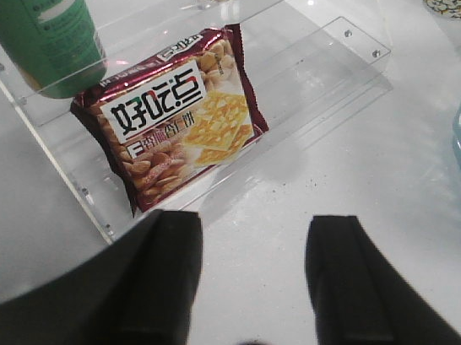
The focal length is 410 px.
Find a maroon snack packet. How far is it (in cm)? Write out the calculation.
Pixel: (175, 115)
Opposite edges: (106, 155), (245, 74)
Apparent size = √((245 - 106)² + (155 - 74)²) = 161 px
True size ≈ 13.3 cm
Distance from the camera = focal length · true size / apparent size = 410 · 13.3 / 161 = 33.9 cm
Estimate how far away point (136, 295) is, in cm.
8.2
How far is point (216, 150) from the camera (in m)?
0.377
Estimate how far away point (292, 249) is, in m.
0.363
